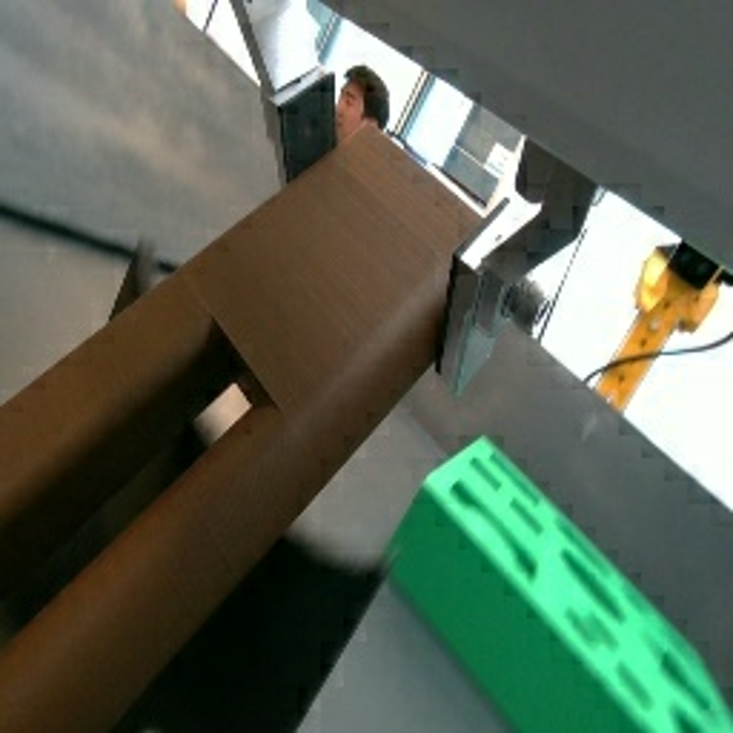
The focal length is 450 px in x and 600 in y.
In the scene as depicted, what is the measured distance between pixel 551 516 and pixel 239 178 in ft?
1.317

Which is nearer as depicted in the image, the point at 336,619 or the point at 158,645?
the point at 158,645

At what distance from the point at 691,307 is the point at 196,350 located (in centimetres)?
57.1

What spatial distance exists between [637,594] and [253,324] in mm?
431

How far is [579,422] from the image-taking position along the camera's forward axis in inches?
19.33

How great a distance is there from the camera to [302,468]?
0.340 ft

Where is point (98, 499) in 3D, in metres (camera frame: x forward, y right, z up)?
(0.110, -0.064, -0.025)

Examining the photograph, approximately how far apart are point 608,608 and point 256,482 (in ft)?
1.114

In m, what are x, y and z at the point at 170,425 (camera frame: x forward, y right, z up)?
(0.115, -0.048, -0.011)

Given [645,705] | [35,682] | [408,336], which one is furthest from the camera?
[645,705]

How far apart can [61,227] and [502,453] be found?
1.460 ft

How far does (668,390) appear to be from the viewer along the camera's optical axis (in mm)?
2221

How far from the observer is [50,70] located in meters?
0.307

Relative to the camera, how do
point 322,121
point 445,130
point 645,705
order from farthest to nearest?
point 445,130 → point 645,705 → point 322,121

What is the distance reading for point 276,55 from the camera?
0.408 ft

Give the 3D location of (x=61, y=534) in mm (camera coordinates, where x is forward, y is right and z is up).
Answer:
(107, -72, -30)

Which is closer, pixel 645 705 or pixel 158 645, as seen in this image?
pixel 158 645

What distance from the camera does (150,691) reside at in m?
0.127

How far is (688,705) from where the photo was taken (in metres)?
0.274

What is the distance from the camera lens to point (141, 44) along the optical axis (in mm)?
383

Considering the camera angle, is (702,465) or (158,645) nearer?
(158,645)

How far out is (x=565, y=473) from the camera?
48.4 cm

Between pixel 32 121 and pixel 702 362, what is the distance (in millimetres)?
2685
